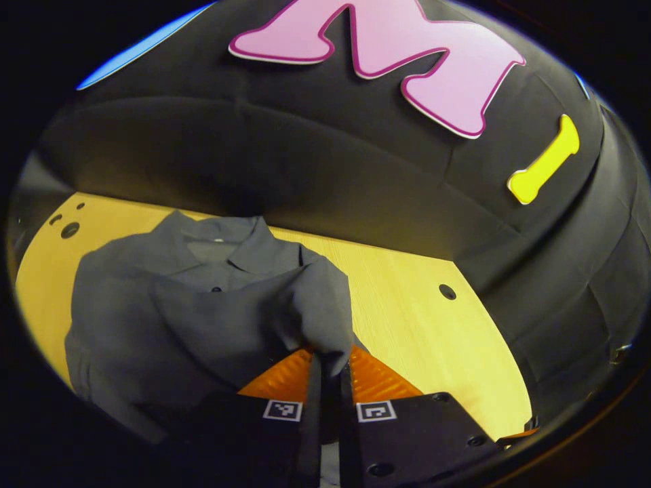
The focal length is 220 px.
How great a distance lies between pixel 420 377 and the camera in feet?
0.791

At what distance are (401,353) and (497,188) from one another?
1.242 ft

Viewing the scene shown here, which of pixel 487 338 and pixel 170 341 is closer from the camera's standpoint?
pixel 170 341

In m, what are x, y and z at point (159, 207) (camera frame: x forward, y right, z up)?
(0.338, -0.333, 0.085)

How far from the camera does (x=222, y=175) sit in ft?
0.918

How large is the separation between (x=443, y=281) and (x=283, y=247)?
383mm

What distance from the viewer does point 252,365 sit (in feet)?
0.588

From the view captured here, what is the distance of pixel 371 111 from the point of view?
21.0cm

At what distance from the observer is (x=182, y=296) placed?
226 mm

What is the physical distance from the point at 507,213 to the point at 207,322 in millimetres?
611

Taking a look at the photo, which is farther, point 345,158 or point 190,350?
point 345,158

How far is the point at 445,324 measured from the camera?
13.63 inches

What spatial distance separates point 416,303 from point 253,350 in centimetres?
30.8

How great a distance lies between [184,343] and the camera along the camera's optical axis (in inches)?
7.06

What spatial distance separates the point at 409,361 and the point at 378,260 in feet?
0.795

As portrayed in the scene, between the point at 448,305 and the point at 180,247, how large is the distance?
20.75 inches

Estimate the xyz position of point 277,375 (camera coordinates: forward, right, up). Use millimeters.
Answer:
(94, -26, -79)

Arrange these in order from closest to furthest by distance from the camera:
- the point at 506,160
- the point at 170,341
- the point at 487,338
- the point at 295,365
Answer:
the point at 295,365 < the point at 170,341 < the point at 506,160 < the point at 487,338

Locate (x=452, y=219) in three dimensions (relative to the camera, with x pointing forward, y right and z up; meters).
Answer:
(0.391, 0.261, 0.060)

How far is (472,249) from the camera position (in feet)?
1.657

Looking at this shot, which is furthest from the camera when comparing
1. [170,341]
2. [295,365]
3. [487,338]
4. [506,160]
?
[487,338]

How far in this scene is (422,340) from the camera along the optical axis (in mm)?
301
